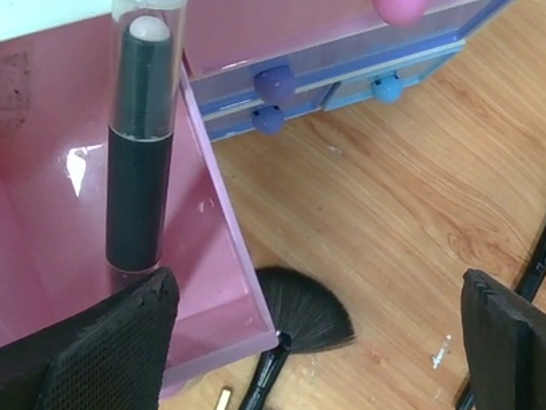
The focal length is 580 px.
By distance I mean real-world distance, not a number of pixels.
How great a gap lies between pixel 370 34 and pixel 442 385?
0.821 feet

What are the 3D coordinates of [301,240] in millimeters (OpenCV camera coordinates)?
(20, 23, 384)

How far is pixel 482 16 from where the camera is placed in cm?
27.0

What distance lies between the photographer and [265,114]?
0.339 meters

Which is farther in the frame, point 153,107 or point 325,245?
point 325,245

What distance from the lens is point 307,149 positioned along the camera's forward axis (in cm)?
38.7

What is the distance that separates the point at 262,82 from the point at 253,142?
0.405 feet

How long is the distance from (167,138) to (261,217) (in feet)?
0.761

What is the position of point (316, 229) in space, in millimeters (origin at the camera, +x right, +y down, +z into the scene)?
(30, 16, 385)

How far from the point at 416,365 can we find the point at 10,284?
282 millimetres

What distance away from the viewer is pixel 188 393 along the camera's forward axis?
0.376 meters

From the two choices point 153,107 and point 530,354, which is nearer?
point 530,354

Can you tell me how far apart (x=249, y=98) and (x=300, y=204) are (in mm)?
108

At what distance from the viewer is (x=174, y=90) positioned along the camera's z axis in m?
0.148

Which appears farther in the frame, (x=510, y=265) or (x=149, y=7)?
(x=510, y=265)

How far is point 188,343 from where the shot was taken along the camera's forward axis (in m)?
0.169

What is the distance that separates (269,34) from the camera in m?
0.200

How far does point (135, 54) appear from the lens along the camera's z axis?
0.138 m

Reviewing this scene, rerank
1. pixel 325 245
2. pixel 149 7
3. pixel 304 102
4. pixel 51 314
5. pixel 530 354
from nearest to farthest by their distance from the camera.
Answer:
pixel 530 354 < pixel 149 7 < pixel 51 314 < pixel 304 102 < pixel 325 245

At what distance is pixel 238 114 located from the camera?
0.330m

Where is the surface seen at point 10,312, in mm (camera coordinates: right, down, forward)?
(-74, 31, 174)

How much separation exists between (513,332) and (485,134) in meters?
0.324

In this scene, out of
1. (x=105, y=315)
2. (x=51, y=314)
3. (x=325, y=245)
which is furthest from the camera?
(x=325, y=245)
